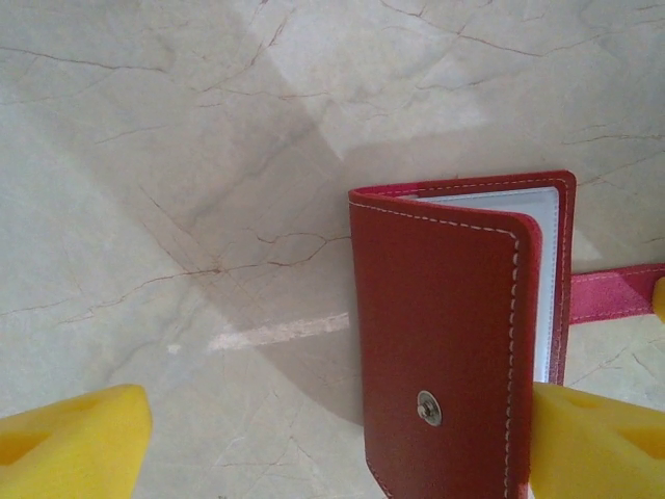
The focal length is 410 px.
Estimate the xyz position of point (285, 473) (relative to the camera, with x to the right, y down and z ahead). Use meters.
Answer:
(-0.017, 0.093, 0.168)

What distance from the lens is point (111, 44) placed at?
124 mm

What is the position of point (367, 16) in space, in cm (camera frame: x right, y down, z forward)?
(1.3, -7.5, 13.0)

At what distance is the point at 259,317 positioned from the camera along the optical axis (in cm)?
15.1

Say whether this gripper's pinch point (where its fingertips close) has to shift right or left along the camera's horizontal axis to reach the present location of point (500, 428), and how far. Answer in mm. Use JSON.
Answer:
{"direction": "right", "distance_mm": 35}

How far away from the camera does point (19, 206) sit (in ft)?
0.434

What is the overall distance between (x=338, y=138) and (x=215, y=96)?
4.2cm

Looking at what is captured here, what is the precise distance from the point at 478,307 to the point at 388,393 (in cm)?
6.1

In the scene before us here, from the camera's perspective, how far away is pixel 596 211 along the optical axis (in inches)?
6.09

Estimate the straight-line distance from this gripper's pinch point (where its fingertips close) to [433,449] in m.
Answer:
0.038

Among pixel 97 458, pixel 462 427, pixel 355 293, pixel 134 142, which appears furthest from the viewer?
pixel 355 293

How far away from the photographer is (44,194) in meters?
0.132

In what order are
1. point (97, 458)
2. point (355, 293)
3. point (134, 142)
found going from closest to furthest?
point (97, 458)
point (134, 142)
point (355, 293)

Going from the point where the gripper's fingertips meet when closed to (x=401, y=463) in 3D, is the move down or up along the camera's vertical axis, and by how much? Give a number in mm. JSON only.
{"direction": "down", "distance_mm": 33}

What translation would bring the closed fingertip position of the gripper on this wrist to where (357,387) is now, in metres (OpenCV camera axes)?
(0.012, 0.019, 0.069)

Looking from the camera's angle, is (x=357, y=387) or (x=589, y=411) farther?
(x=357, y=387)

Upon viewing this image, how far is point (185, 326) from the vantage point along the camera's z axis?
0.149m

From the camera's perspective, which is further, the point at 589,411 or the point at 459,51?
the point at 459,51

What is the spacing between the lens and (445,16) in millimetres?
132

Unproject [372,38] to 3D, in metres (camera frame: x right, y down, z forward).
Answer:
(0.015, -0.069, 0.131)

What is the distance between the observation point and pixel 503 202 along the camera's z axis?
0.478 feet

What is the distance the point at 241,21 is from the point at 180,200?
0.060 m

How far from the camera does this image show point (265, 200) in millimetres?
140

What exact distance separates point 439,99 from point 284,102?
2.07 inches

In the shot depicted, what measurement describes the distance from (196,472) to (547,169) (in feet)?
0.590

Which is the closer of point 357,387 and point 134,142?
point 134,142

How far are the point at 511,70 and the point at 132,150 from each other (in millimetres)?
130
